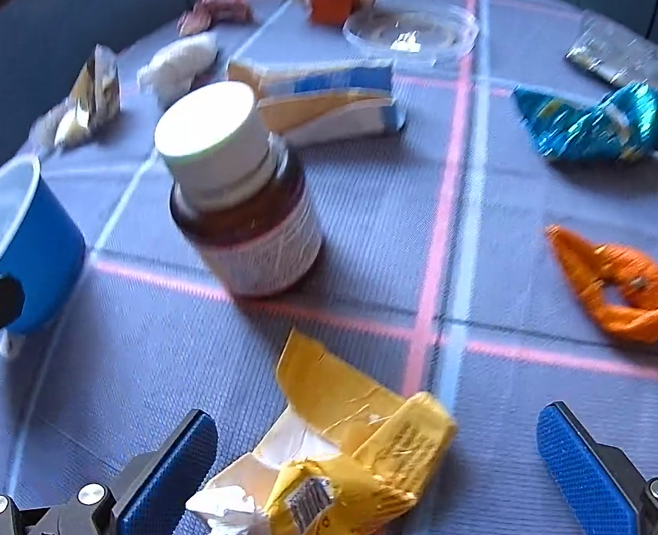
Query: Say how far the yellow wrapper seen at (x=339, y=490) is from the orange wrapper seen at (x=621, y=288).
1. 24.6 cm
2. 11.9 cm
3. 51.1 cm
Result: 2.
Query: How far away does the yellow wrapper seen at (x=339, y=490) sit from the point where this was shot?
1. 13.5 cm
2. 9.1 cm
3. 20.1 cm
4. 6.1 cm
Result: 2.
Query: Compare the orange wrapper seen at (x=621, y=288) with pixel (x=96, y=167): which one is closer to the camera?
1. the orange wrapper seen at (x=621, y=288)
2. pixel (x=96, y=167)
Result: 1.
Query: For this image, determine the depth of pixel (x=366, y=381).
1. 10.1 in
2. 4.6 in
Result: 2.
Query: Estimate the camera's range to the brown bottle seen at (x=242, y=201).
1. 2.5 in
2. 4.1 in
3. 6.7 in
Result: 2.
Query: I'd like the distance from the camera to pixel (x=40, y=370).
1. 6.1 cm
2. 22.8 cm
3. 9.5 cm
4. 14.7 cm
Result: 4.
